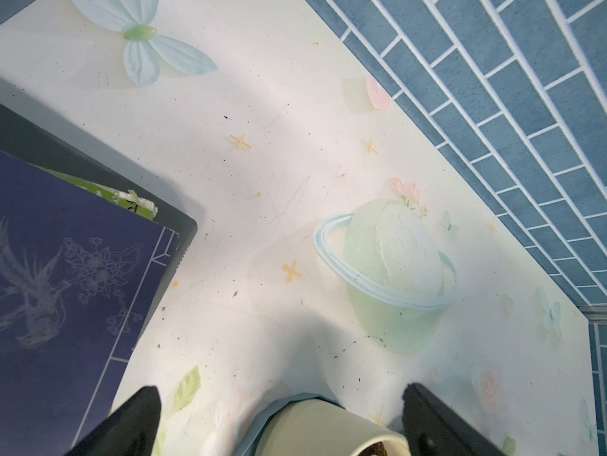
closer to viewer the point at (394, 439) vs the point at (378, 104): The point at (394, 439).
closer to viewer the point at (148, 76) vs the point at (177, 314): The point at (177, 314).
closer to viewer the point at (96, 75) vs the point at (516, 19): The point at (96, 75).
the point at (139, 143) depth (from camera): 21 centimeters.
